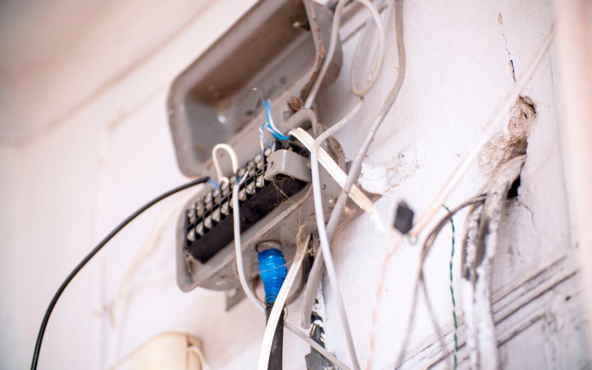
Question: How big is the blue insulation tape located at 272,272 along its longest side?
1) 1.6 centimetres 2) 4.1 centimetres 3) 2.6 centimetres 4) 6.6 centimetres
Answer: 2

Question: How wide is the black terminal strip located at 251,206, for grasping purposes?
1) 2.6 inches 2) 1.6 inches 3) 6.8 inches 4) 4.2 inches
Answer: 2

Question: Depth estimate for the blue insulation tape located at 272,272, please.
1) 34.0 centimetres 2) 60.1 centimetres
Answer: 2

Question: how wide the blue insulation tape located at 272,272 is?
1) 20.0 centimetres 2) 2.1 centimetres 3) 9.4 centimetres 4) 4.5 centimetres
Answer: 2

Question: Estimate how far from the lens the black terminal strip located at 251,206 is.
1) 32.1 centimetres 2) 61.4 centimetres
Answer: 2

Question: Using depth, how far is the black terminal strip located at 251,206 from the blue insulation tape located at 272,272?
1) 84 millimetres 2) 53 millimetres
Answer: 2

